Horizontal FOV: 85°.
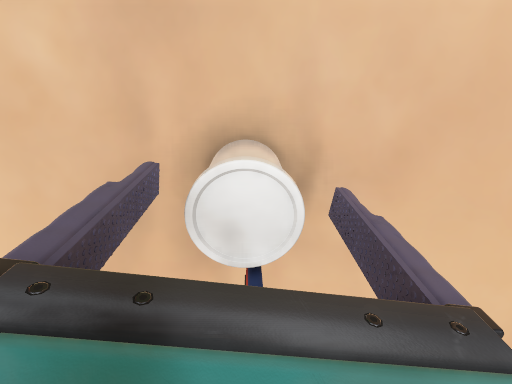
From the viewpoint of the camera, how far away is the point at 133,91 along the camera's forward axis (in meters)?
0.22

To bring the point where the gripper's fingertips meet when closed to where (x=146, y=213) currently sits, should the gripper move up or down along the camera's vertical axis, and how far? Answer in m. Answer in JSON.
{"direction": "down", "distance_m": 0.021}

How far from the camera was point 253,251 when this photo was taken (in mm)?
183

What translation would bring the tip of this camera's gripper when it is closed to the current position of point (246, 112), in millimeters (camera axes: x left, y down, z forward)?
(2, -64, 23)

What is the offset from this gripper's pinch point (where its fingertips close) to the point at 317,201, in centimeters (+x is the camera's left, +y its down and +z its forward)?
(-6.4, 1.0, 5.5)

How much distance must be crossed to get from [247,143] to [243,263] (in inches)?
3.67

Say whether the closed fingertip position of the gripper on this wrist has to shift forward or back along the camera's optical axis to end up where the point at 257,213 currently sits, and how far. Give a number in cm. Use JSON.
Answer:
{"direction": "back", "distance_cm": 3.5}

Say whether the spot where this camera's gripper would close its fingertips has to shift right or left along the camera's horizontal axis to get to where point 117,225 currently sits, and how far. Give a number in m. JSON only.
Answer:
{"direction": "left", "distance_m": 0.062}

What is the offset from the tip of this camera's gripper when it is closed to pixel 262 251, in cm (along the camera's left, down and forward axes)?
(-1.0, 4.0, -2.5)

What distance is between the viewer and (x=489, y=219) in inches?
10.84

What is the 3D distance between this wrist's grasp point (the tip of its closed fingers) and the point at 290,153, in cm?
6.1

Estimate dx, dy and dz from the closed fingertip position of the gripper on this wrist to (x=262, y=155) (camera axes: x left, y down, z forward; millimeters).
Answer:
(-11, -24, -13)

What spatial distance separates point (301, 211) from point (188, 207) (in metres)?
0.07

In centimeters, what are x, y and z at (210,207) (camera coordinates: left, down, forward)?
(2.8, 0.9, 17.1)

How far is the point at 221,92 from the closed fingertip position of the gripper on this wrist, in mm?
83

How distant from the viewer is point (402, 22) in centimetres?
21.0

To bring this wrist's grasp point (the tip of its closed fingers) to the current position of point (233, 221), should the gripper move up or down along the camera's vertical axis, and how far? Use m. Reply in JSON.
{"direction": "down", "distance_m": 0.020}

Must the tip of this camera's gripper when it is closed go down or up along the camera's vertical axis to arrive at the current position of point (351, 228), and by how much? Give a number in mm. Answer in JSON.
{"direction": "down", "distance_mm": 24}

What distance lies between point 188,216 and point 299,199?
0.223 ft

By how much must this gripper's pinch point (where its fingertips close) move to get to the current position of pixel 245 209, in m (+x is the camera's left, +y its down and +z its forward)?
(0.000, 0.012, -0.036)
